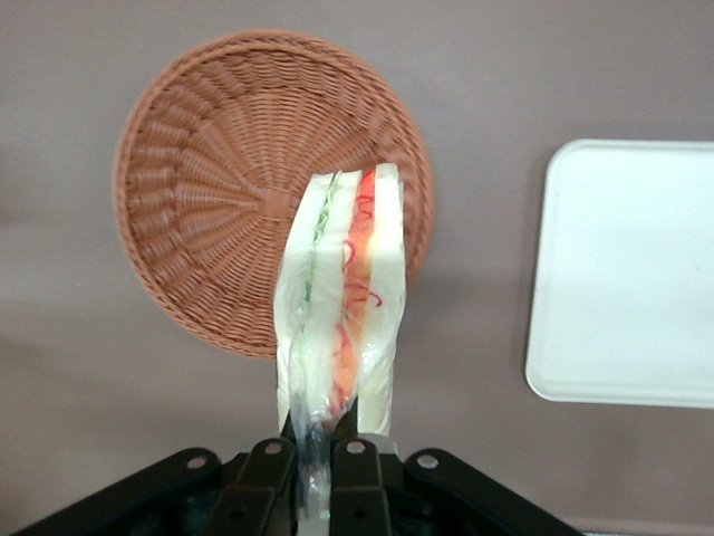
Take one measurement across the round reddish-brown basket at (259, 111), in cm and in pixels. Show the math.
True size ≈ 28.7 cm
Edge pixels: (131, 259), (405, 109)
Apparent size = sqrt((405 - 131)^2 + (259 - 109)^2) = 312 px
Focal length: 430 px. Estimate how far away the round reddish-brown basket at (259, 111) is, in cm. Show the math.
Depth = focal length * true size / apparent size = 430 * 28.7 / 312 = 39.6 cm
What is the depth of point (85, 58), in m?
0.425
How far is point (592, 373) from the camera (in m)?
0.458
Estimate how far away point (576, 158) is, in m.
0.415
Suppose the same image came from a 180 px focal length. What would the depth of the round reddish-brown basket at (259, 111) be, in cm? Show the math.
Depth = focal length * true size / apparent size = 180 * 28.7 / 312 = 16.6 cm
